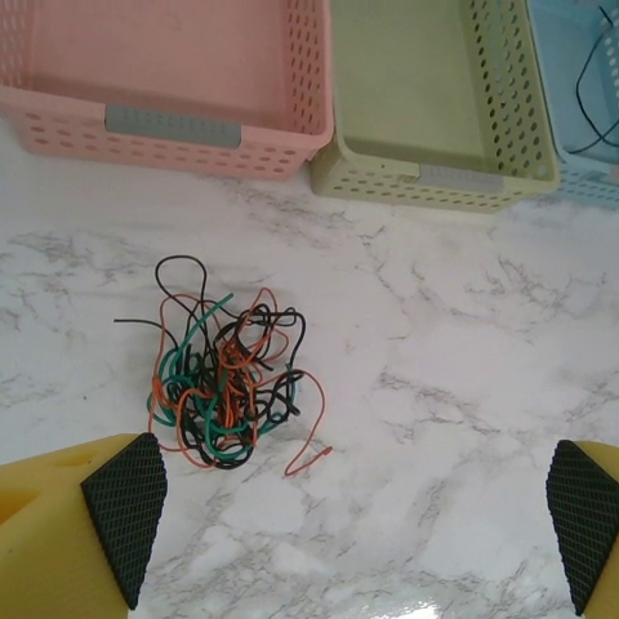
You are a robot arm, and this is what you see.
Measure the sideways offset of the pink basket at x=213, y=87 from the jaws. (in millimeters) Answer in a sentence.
Taken left-right from the claw, the pink basket is located 123 millimeters to the left.
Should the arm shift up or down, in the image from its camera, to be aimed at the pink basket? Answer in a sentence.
Seen from the hand camera, aiming at the pink basket calls for a shift up.
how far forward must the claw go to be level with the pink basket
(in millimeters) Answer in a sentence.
Along where the gripper points, the separation between its tips and the pink basket is 377 millimeters.
